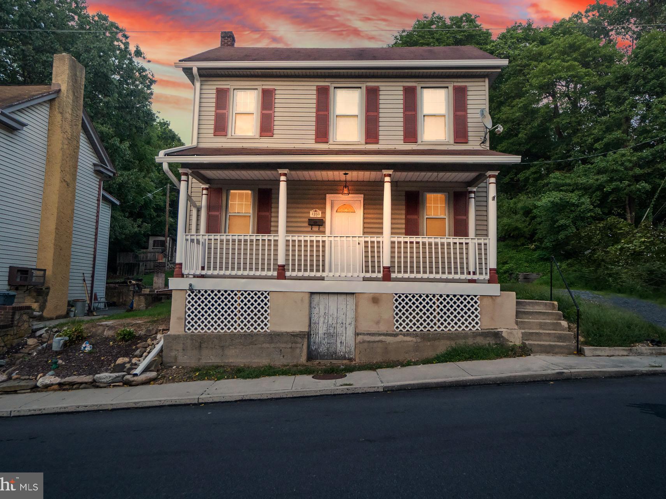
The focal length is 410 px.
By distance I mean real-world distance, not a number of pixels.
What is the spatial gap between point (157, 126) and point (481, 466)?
44957mm

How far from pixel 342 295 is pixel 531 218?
16.0 metres

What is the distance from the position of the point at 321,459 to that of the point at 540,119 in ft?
76.0

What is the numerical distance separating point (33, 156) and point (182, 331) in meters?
8.59

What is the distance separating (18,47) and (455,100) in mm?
22195

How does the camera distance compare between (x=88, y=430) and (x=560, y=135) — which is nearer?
(x=88, y=430)

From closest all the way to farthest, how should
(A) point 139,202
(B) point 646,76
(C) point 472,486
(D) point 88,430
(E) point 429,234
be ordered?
1. (C) point 472,486
2. (D) point 88,430
3. (E) point 429,234
4. (B) point 646,76
5. (A) point 139,202

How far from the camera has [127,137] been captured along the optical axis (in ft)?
85.3

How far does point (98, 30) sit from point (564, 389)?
1070 inches

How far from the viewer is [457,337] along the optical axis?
8.71 meters

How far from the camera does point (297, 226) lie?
11.5 m

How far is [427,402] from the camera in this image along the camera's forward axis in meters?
6.12

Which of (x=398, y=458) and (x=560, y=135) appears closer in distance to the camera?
(x=398, y=458)

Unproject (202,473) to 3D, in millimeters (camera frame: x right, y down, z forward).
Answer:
(-1259, 2160, 3930)

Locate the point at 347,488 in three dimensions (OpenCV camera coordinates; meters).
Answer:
(0.13, 2.09, 3.55)

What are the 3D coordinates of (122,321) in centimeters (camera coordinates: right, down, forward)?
(-541, 186, 1050)

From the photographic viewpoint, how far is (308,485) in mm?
3619

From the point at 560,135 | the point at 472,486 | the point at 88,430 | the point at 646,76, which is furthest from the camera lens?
the point at 560,135

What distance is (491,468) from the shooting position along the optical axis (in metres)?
3.83

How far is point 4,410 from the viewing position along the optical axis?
21.6 ft

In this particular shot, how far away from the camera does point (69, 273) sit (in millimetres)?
13747

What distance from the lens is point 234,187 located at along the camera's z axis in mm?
11534

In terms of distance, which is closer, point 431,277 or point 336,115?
point 431,277
